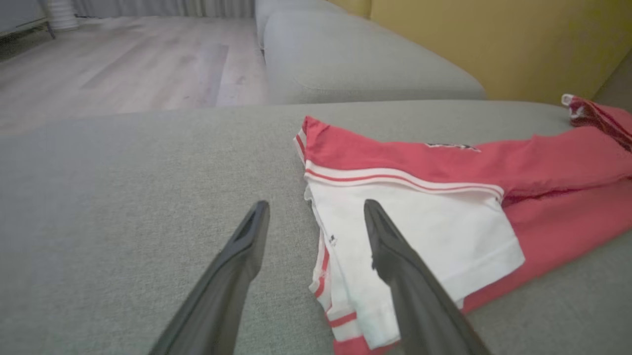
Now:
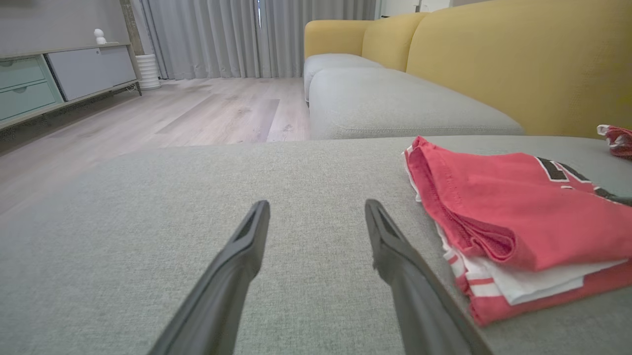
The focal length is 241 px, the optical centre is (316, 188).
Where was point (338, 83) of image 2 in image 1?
[299, 30]
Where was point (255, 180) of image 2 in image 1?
[213, 165]
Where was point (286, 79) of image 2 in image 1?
[234, 20]
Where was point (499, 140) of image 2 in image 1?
[471, 107]
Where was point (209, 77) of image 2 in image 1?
[140, 15]
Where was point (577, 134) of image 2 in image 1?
[534, 98]
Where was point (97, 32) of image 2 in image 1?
out of view
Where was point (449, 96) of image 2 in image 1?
[417, 52]
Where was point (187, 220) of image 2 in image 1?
[129, 230]
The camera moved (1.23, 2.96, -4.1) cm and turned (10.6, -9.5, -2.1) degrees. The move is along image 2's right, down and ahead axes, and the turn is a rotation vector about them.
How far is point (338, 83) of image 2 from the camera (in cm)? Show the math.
Same point in image 1: (299, 30)
Lens distortion: small
Corrected for the turn = (299, 30) rotated by (-10.6, 9.5, 2.1) degrees = (343, 87)
Parallax in x = 343 - 338 = 5 px, too small to triangulate
Depth ≈ 98.2 cm
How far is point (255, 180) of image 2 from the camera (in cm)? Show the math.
Same point in image 1: (213, 165)
Lens distortion: small
Corrected for the turn = (213, 165) rotated by (-10.6, 9.5, 2.1) degrees = (258, 207)
Parallax in y = 207 - 180 = 27 px
Pixels from centre = 207 - 188 = 19 px
Depth = (focal length · move down - pixels from centre · move ahead) / parallax = (241 · 2.96 - 19 · (-4.1)) / 27 = (713.36 - (-77.9)) / 27 = 791.26 / 27 = 29.3 cm
